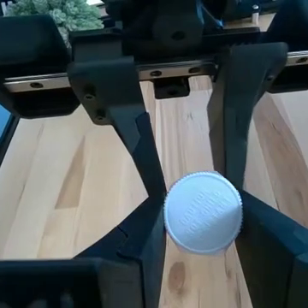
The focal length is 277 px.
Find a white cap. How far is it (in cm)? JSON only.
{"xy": [204, 212], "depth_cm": 9.2}
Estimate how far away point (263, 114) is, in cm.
36.9
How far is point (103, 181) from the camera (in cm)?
34.9
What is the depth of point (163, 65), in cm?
13.2
